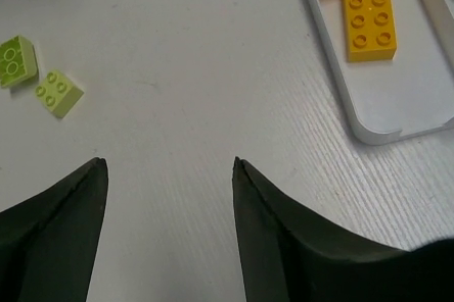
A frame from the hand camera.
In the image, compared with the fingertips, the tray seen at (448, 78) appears higher.
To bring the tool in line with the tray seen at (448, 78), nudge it right.
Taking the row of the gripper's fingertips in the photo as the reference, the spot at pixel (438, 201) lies below it.
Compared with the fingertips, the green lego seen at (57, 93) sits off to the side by 11.2 cm to the left.
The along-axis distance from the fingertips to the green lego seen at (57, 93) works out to 16.9 cm.
